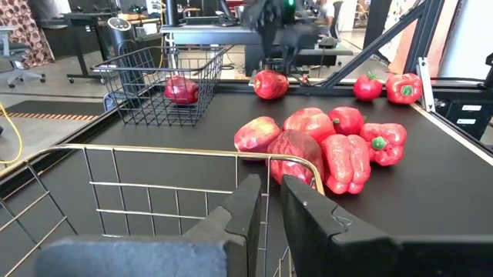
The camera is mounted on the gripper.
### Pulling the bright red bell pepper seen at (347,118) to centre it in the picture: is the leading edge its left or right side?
Left.

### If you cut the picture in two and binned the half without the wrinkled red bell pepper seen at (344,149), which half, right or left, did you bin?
Left.

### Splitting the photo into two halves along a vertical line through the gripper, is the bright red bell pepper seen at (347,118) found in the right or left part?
Right.

